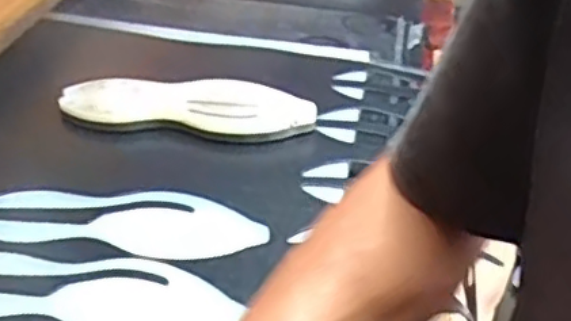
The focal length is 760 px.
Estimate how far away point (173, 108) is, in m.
0.878
